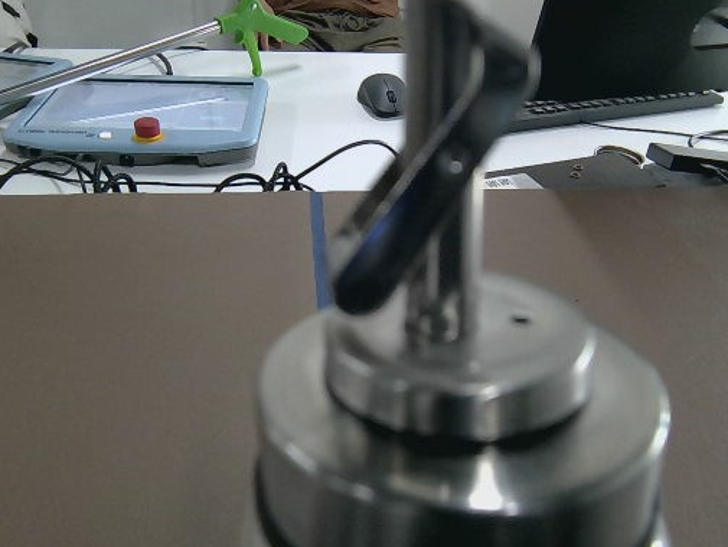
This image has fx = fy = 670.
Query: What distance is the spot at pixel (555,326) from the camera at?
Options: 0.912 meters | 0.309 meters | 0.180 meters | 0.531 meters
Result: 0.180 meters
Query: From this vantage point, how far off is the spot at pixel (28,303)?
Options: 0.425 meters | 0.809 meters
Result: 0.425 meters
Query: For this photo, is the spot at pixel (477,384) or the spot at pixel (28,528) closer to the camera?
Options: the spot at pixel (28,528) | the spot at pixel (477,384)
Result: the spot at pixel (477,384)
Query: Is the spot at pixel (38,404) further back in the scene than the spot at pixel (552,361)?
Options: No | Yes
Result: Yes
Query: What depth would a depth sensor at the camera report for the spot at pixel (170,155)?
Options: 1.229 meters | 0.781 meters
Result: 0.781 meters
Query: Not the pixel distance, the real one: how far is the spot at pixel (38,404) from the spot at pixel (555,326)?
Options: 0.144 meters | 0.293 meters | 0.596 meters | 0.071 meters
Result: 0.293 meters
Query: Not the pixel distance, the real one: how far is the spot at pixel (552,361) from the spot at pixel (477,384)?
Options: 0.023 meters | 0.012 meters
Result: 0.023 meters
